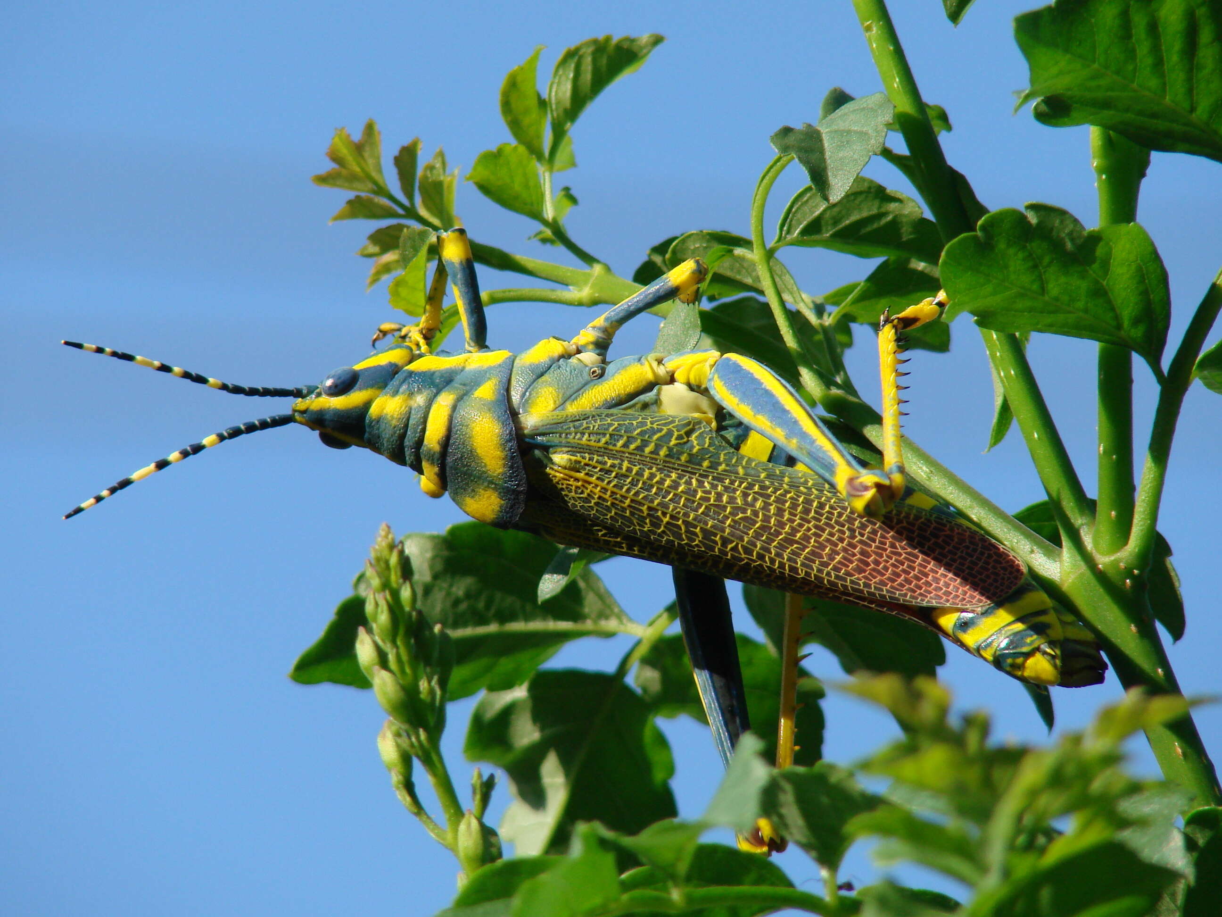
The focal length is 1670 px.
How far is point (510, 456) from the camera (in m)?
0.122
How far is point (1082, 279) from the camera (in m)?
0.097
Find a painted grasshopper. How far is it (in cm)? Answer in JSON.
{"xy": [675, 479], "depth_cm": 11.7}
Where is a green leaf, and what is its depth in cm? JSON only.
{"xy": [1061, 278], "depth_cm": 9.7}
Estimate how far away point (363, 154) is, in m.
0.127
